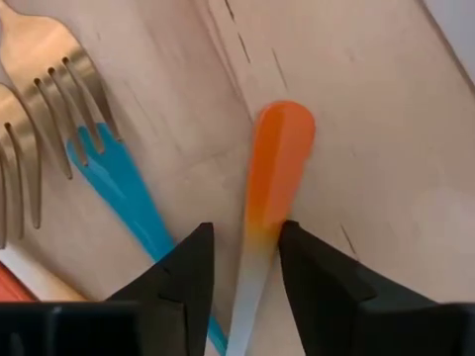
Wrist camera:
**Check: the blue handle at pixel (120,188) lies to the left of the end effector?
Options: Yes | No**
Yes

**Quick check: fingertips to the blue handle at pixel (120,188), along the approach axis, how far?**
0.2 in.

